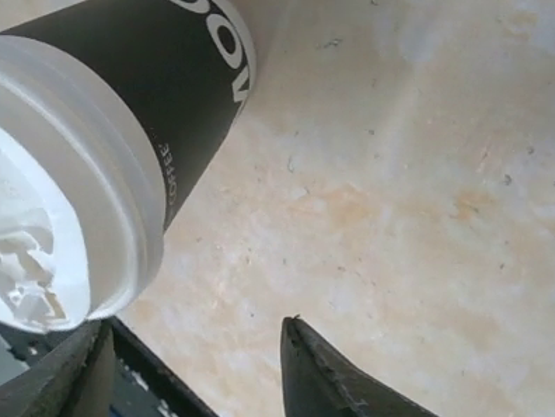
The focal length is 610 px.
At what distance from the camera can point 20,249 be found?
0.15 metres

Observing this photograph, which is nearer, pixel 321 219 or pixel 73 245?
pixel 73 245

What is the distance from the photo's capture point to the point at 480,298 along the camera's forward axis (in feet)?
0.72

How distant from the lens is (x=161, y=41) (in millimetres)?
181

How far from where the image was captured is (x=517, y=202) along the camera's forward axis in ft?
0.66

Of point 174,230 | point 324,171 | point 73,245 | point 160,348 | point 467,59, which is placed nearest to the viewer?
point 73,245

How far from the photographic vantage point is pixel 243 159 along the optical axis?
0.26 m

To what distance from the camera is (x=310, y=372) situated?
0.11 metres

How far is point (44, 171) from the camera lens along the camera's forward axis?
13.2 centimetres

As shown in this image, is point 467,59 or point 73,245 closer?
point 73,245

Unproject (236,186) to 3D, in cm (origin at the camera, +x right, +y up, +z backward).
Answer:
(-1.9, 1.0, -27.1)

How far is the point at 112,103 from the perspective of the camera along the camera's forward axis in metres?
0.15

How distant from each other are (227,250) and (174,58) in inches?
5.04

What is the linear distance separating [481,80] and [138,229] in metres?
0.11

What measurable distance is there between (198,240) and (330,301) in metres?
0.08

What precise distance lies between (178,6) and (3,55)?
0.07 m

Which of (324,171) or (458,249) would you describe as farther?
(324,171)

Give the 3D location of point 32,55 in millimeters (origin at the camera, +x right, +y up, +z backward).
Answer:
(-60, 38, -146)

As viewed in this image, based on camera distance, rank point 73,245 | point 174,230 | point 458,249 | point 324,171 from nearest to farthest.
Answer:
point 73,245
point 458,249
point 324,171
point 174,230

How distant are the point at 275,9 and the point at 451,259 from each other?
0.11 metres

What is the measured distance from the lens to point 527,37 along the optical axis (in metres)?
0.18

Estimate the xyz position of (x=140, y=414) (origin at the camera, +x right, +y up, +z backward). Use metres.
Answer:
(-0.096, -0.145, -0.410)

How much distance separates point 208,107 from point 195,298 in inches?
6.05
